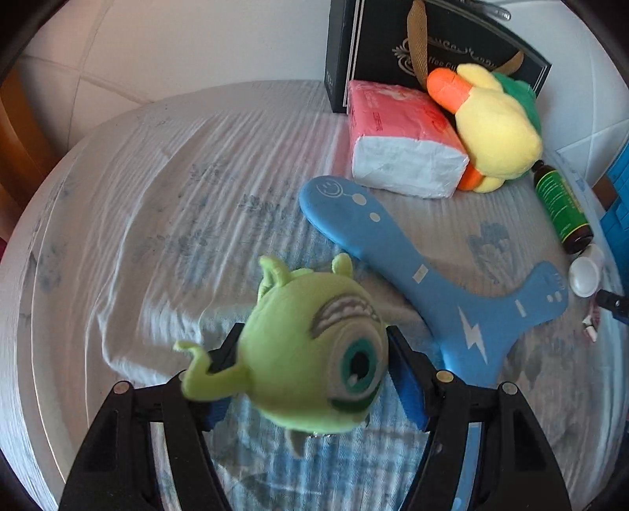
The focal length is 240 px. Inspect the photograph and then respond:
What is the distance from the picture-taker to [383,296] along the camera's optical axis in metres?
0.14

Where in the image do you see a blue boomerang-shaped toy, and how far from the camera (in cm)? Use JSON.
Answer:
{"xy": [413, 267], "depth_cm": 14.0}

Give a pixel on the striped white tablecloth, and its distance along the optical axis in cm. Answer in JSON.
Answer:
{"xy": [157, 220], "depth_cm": 15.7}

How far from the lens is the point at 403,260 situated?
14.1 cm

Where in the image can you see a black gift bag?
(393, 43)

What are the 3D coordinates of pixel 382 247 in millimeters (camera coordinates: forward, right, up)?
(141, 42, 11)

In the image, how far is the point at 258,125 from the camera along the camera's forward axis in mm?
216

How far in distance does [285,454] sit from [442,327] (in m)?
0.11

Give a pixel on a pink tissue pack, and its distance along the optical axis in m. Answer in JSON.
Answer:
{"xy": [401, 146], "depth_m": 0.135}

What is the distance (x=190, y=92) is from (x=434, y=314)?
0.43m

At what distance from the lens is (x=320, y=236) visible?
6.16 inches

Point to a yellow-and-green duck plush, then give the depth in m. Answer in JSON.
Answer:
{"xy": [495, 126], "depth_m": 0.106}

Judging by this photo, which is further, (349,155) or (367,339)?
(349,155)

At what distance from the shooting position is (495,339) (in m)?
0.12

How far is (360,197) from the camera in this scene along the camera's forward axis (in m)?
0.15

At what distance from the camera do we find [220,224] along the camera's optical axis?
15.8cm

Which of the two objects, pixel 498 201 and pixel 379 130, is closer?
pixel 379 130

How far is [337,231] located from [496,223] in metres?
0.16

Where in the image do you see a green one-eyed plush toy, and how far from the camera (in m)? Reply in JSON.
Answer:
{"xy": [315, 354], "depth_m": 0.074}

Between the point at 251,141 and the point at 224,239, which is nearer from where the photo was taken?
the point at 224,239

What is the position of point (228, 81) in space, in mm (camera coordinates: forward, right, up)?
(275, -131, 284)

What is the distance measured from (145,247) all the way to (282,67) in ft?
1.03

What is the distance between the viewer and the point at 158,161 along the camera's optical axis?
0.19 meters
